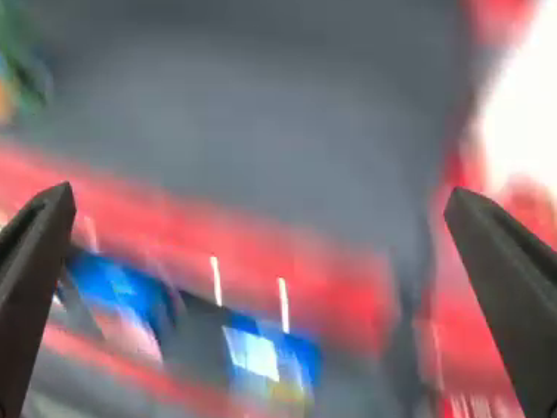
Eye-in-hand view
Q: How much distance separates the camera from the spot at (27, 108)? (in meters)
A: About 0.316 m
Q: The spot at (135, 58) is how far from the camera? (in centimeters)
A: About 33.8 cm
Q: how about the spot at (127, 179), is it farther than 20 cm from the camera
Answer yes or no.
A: Yes
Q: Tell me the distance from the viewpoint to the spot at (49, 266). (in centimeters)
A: About 10.0 cm
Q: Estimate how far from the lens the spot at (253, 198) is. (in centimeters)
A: About 27.2 cm
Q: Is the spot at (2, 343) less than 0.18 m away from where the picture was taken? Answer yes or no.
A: Yes
